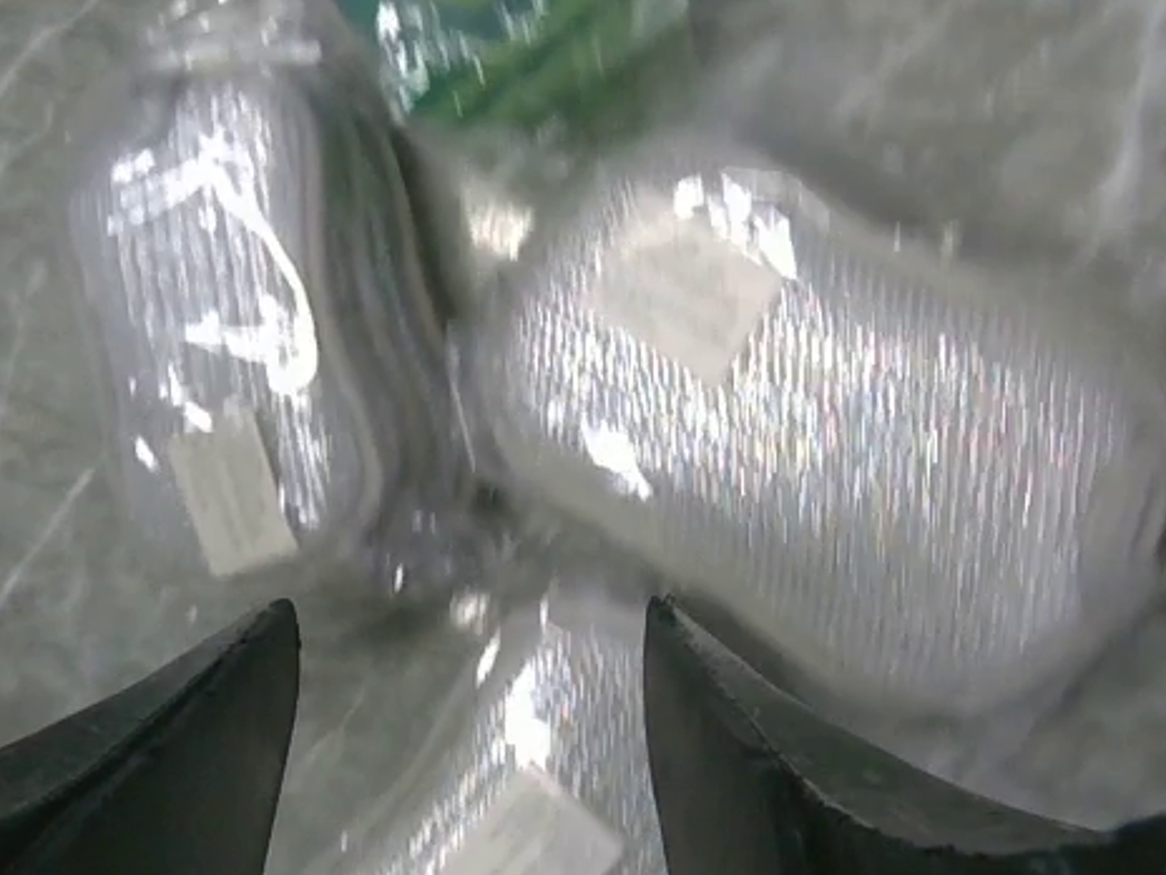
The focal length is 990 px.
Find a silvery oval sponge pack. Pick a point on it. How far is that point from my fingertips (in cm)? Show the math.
Where the fingertips would meet: at (464, 630), depth ≈ 14.9 cm
Silvery oval sponge pack: at (918, 468), depth ≈ 20.0 cm
Forward = object depth - fingertip depth = 20.0 - 14.9 = 5.1 cm
Right of the fingertips ≈ 9.0 cm
Down from the fingertips ≈ -2.6 cm
Straight-line distance = sqrt(forward^2 + right^2 + down^2) = sqrt(5.1^2 + 9.0^2 + (-2.6)^2) = 10.7 cm
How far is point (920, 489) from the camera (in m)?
0.200
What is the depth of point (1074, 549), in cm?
19.2
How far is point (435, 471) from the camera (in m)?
0.270
